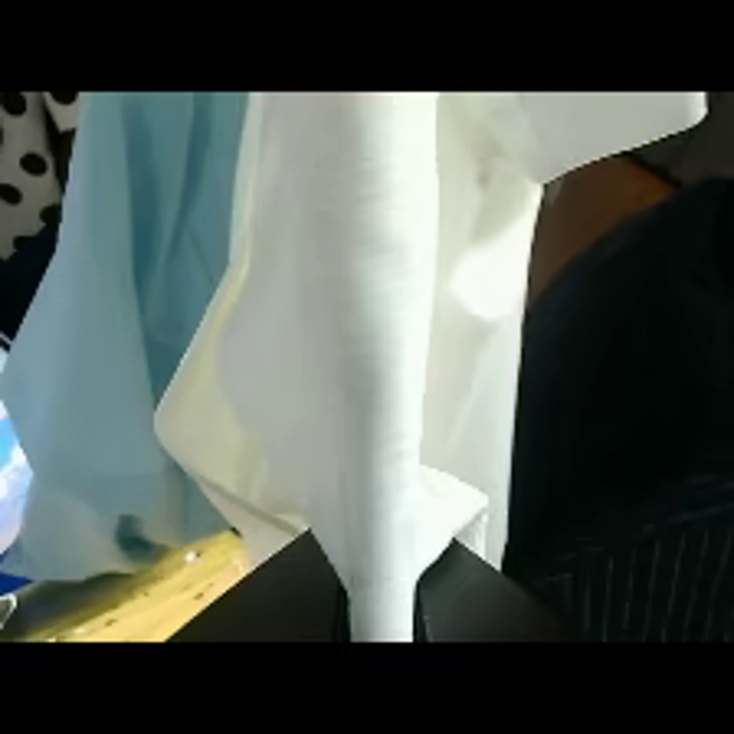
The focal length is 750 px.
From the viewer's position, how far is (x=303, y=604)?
12.2 cm

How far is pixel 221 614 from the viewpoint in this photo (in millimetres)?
113

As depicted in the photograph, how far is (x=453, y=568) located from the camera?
0.134 metres

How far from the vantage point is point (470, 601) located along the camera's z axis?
121 mm

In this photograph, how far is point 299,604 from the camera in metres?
0.121

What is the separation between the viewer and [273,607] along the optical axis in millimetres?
116
